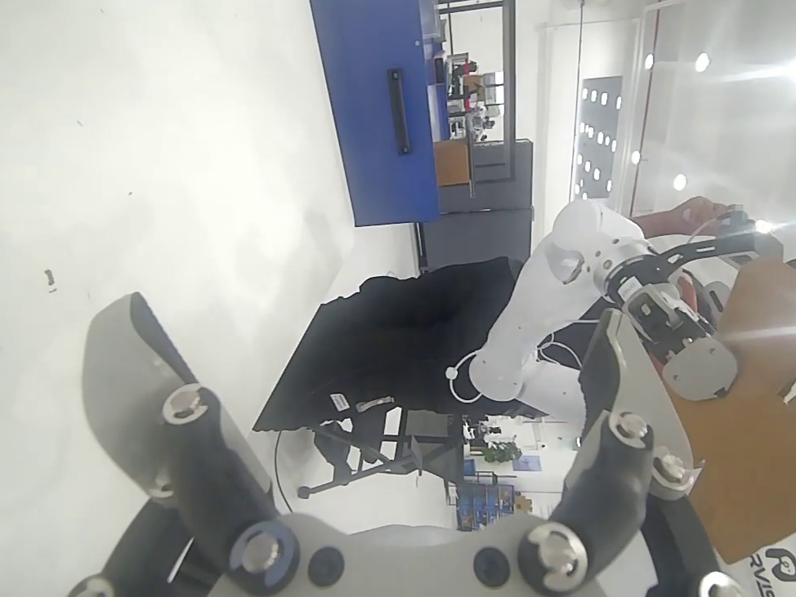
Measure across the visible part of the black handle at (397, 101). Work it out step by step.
Actual size ≈ 13.7 cm
Endpoints: (394, 68), (403, 154)
Apparent size = √((403 − 394)² + (154 − 68)²) = 86 px
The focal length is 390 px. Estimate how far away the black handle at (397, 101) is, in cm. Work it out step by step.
Distance from the camera = focal length × actual size ÷ apparent size = 390 × 13.7 ÷ 86 = 62.1 cm
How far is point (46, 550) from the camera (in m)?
0.177
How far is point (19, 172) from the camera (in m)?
0.178
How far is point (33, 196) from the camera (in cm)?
18.5
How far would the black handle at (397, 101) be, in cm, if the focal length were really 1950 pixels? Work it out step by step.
Distance from the camera = focal length × actual size ÷ apparent size = 1950 × 13.7 ÷ 86 = 310.6 cm
